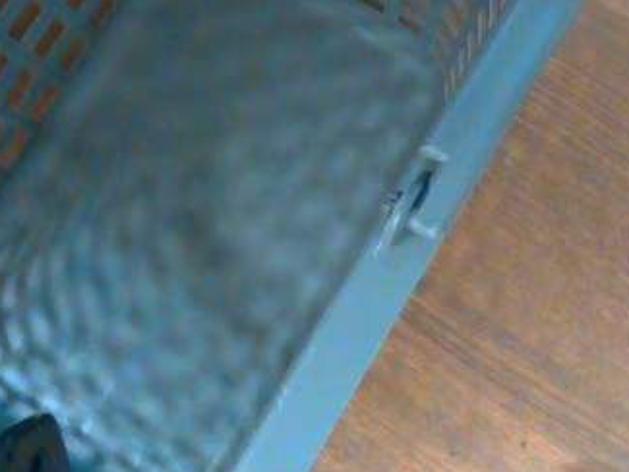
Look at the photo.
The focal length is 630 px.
depth difference (the point at (324, 469) farther than the point at (378, 300)): 0.274 m
the point at (217, 391) z distance from camera: 0.416 m
closer to camera (the point at (494, 109) vs the point at (111, 397)): The point at (494, 109)
the point at (357, 64) observed depth: 0.417 m
spatial distance the point at (217, 391) to the point at (357, 64): 0.233 m
the point at (146, 273) depth value: 0.429 m
